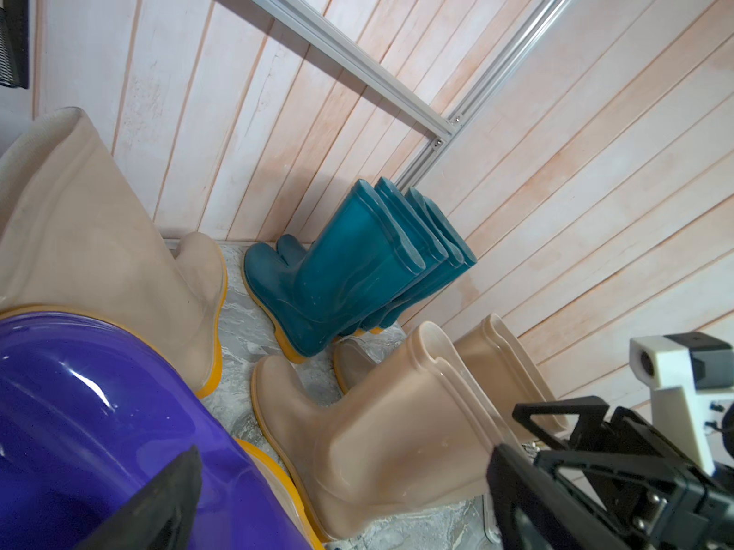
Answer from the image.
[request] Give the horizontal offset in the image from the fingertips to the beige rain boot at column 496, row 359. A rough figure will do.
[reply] 196 mm to the right.
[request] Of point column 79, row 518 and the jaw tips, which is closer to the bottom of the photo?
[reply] Point column 79, row 518.
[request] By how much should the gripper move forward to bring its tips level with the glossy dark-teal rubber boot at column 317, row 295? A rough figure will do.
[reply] 360 mm.
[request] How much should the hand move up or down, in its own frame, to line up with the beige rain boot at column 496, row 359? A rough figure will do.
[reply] 175 mm down.
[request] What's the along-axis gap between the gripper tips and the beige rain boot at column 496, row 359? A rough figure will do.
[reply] 254 mm.
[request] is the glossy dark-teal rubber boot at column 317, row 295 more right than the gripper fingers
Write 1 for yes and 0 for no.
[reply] 0
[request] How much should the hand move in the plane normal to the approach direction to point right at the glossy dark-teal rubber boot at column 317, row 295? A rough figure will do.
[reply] 43 mm to the left; 145 mm down.
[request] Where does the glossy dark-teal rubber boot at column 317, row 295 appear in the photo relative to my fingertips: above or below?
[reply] Above.
